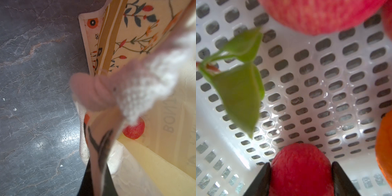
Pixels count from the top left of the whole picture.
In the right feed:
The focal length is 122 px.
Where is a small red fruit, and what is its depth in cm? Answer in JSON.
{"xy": [300, 183], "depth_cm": 7.4}
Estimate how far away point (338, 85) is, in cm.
9.2
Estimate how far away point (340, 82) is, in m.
0.091
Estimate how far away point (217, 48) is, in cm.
8.5
